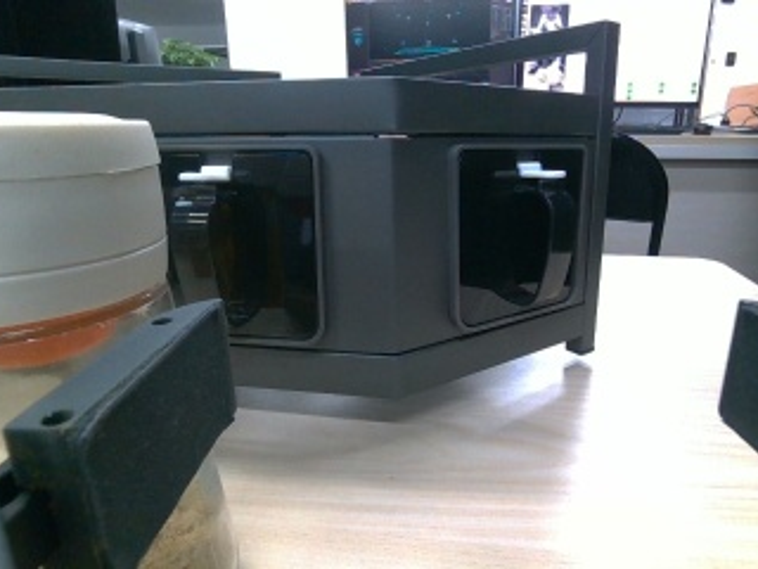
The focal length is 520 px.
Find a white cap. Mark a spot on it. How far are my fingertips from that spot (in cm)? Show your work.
Where the fingertips would meet: at (468, 315), depth ≈ 11.2 cm
White cap: at (46, 226), depth ≈ 8.9 cm
Ahead = object depth − fingertip depth = 8.9 − 11.2 = -2.3 cm
Right of the fingertips ≈ -7.5 cm
Down from the fingertips ≈ -1.7 cm
Total distance = √(ahead² + right² + down²) = √((-2.3)² + (-7.5)² + (-1.7)²) = 8.0 cm
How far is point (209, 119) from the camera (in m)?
0.195
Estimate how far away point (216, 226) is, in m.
0.185
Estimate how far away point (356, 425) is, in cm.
23.8
